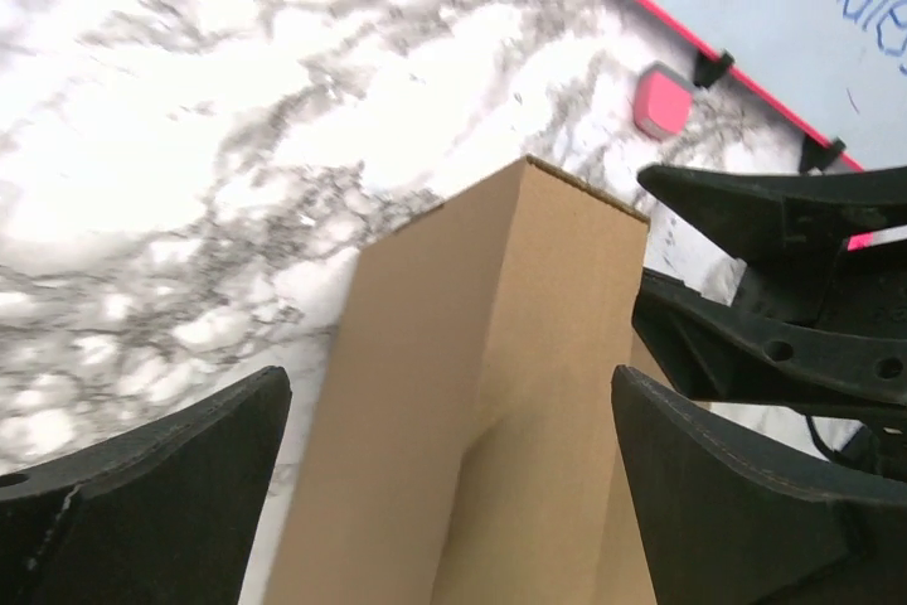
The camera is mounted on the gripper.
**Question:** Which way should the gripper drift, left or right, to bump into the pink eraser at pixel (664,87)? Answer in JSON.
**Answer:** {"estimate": "right"}

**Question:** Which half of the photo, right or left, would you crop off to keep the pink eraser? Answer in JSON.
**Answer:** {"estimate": "left"}

